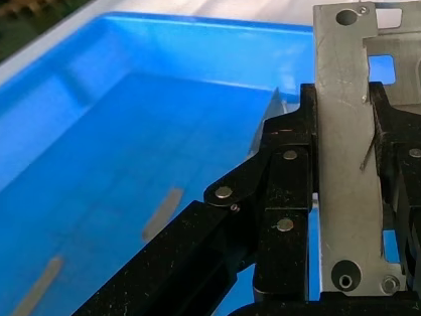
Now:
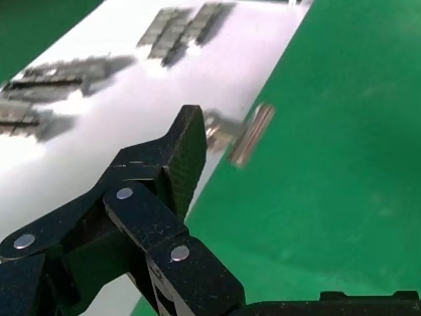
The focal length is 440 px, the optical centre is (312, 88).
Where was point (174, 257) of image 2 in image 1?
on the gripper
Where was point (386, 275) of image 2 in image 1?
out of view
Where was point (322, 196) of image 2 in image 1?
out of view
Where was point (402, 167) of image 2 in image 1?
out of view
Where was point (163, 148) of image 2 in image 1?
on the gripper
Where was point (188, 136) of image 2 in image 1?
on the gripper
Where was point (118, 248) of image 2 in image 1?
on the gripper
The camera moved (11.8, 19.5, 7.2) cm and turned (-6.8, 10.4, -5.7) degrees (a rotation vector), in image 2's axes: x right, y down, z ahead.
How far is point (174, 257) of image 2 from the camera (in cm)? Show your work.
Match in image 1: it moves with the camera, so can't triangulate
Estimated depth ≈ 8.7 cm
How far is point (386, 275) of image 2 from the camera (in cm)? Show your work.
Match in image 1: out of view, so can't triangulate
Estimated depth ≈ 30.7 cm
